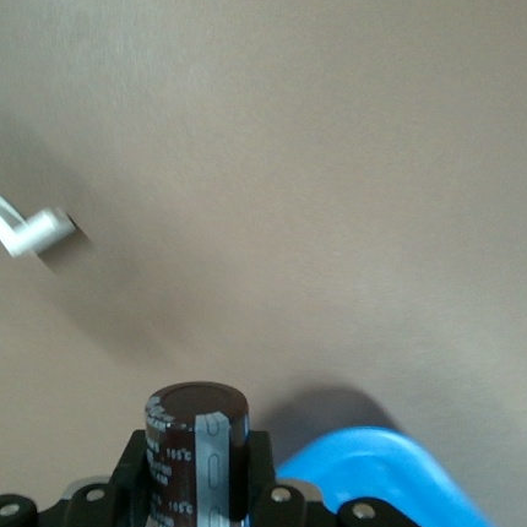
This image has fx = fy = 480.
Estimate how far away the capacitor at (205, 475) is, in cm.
13.3
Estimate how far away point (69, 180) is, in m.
0.224
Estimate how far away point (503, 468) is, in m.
0.246
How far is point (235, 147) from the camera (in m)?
0.219
